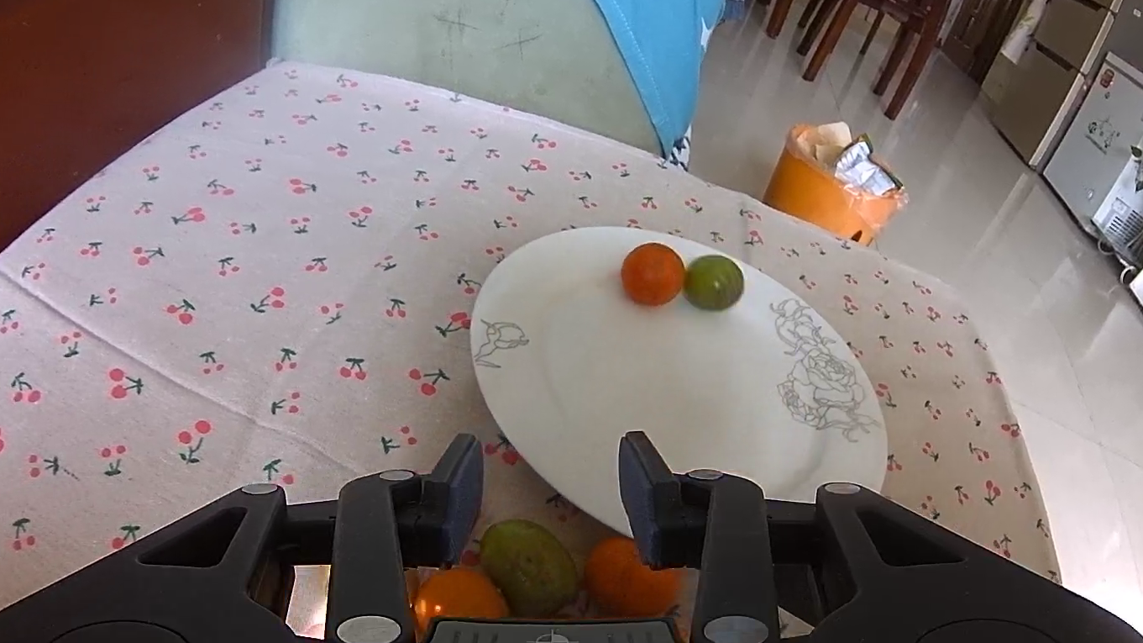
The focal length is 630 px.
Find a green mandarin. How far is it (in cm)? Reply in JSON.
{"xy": [712, 283], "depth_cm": 32.4}
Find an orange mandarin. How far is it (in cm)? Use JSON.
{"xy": [651, 272], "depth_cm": 31.4}
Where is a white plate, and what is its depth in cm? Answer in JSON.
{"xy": [637, 388], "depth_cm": 27.7}
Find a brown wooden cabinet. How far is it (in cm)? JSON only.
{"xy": [50, 10], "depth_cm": 21.0}
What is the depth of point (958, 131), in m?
2.449
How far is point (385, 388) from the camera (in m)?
0.250
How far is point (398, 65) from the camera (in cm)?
43.6
